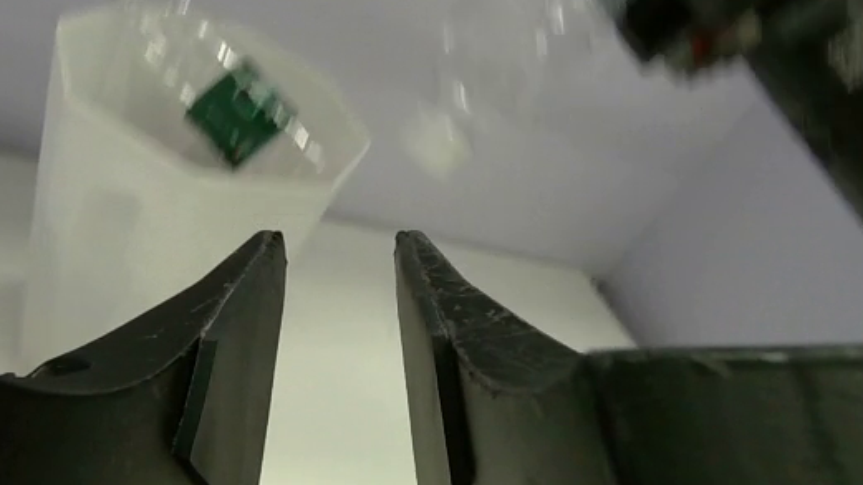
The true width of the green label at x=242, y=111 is 5.6 cm.
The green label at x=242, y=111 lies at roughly 44.9 cm from the camera.
